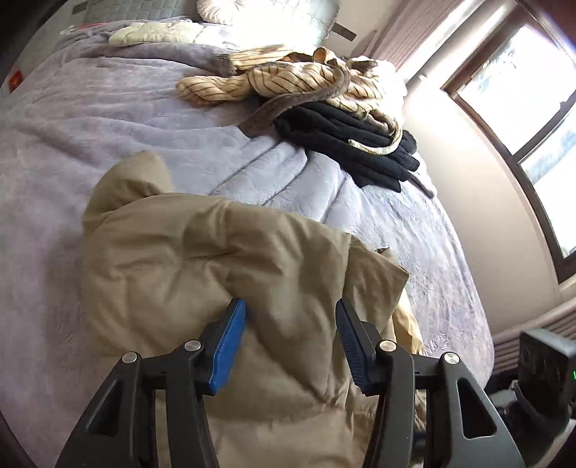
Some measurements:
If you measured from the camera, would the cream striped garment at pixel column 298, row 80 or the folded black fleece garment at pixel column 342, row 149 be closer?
the cream striped garment
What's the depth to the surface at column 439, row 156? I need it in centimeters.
99.1 centimeters
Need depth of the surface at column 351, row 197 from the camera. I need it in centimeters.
41.4 centimeters
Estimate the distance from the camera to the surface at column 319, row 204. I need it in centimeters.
35.9 centimeters
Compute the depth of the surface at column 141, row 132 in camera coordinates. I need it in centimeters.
29.0 centimeters
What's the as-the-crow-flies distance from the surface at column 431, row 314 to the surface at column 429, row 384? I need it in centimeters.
40.3 centimeters
